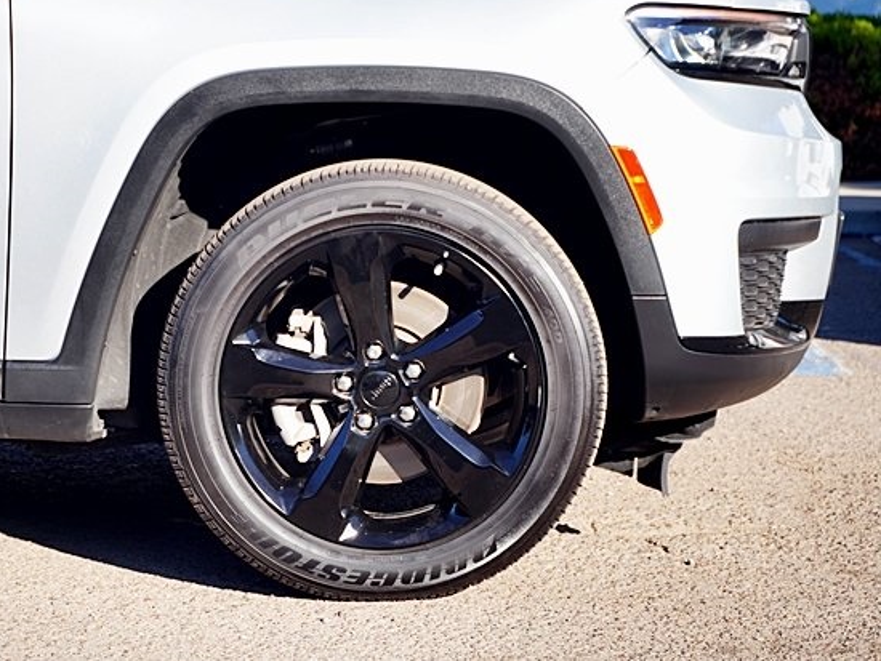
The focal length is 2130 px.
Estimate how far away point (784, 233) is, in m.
3.579
